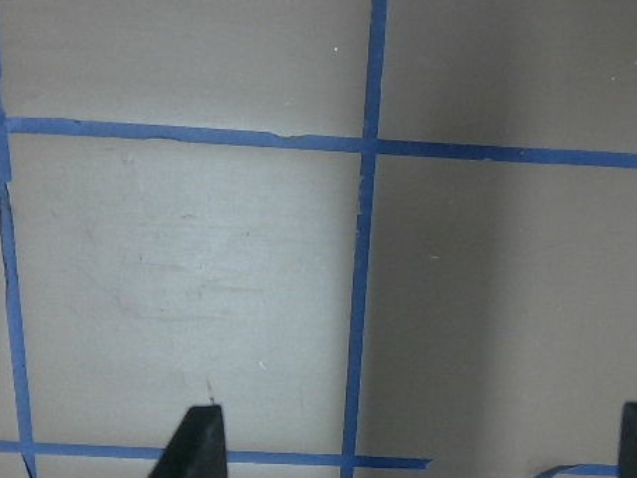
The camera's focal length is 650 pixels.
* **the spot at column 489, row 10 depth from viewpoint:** 41.0 centimetres
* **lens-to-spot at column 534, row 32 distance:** 41.1 centimetres
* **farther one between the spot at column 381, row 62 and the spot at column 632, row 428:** the spot at column 381, row 62
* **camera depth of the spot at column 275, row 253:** 44.9 centimetres
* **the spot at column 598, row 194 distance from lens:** 42.8 centimetres
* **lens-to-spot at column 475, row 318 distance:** 44.9 centimetres
